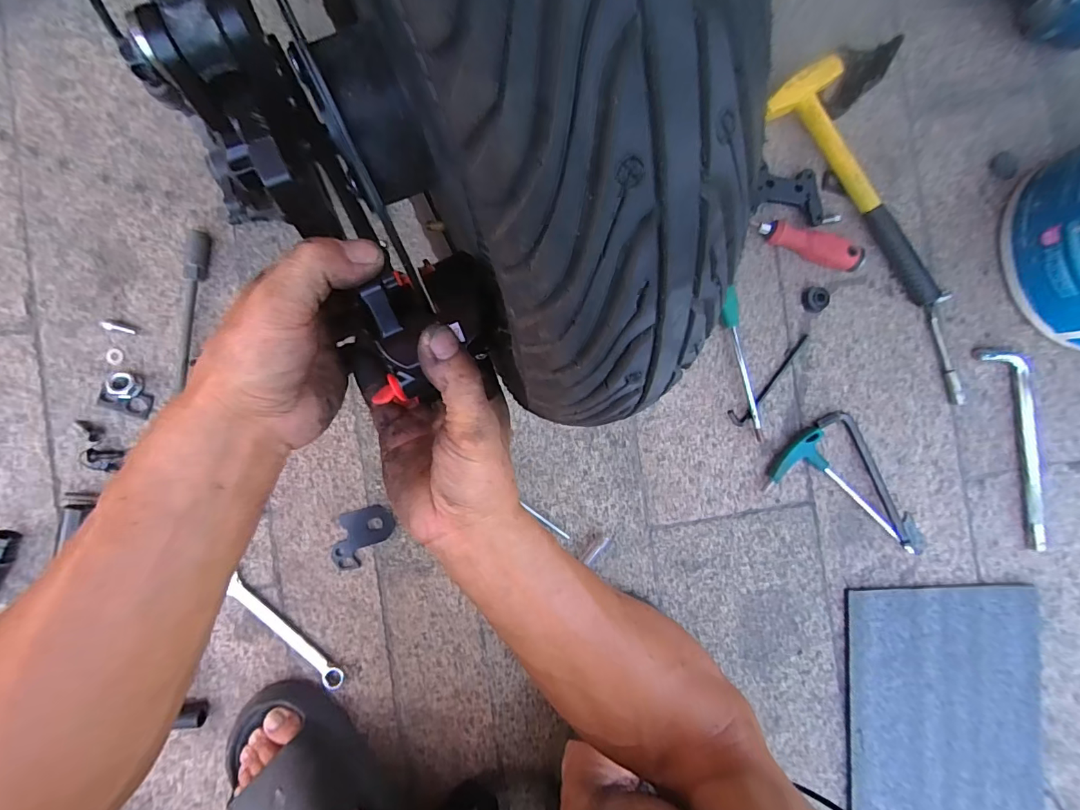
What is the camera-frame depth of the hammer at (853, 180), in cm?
55.3
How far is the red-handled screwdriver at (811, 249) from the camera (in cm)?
54.4
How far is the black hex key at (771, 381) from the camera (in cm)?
55.4
